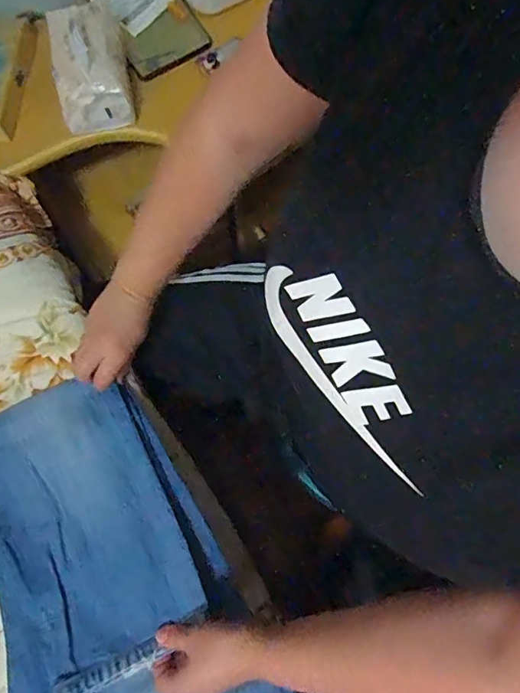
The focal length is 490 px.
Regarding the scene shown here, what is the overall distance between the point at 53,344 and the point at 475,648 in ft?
1.597

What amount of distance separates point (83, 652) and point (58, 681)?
0.030m

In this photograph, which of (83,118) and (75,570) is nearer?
(75,570)

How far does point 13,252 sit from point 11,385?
0.528 ft

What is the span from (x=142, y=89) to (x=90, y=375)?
1.428ft

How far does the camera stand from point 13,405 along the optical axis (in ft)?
1.744

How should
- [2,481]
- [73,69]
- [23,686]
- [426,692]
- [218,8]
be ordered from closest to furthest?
[426,692]
[23,686]
[2,481]
[73,69]
[218,8]

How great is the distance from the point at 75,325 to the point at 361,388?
40.3 centimetres

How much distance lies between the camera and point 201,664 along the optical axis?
413 millimetres

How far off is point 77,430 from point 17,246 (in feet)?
0.770

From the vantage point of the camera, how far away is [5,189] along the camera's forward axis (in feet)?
2.037

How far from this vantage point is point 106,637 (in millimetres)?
456

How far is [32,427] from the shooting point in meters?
0.515

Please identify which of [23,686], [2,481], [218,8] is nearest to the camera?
[23,686]

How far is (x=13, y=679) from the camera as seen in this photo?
1.435ft

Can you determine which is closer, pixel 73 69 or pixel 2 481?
pixel 2 481

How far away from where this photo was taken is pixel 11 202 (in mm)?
616

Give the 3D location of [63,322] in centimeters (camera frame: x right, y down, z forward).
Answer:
(-22.7, -2.7, 55.9)

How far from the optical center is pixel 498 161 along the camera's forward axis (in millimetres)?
196

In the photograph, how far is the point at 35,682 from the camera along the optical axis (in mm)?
436

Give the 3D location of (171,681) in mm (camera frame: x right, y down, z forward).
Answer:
(-82, 308, 433)

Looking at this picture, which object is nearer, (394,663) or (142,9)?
(394,663)

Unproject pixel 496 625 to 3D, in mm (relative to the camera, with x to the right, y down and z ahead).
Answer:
(140, 165, 287)
